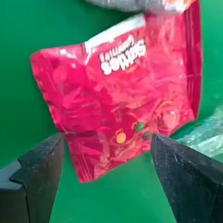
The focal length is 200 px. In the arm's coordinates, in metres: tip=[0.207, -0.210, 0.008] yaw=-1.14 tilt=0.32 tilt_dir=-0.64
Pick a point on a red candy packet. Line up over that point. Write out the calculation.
Red candy packet: pixel (126, 93)
Spot straight below the gripper: (109, 141)
Gap right in the image ≈ 0.008 m
Gap up in the image ≈ 0.027 m
Image right, in the arm's axes = (cos(yaw), sin(yaw)) = (cos(-1.14), sin(-1.14)) = (0.418, -0.909)
Image up, in the arm's axes = (-sin(yaw), cos(yaw)) = (0.909, 0.418)
Move = gap right × image right + gap up × image up = 0.008 × (0.418, -0.909) + 0.027 × (0.909, 0.418) = (0.028, 0.004) m
Target = tip + move = (0.207, -0.210) + (0.028, 0.004) = (0.235, -0.206) m
Distance to move = √(0.028² + 0.004²) = 0.028 m
Lined up before moving (within 0.02 m)? 0.028 ≥ 0.02, so no
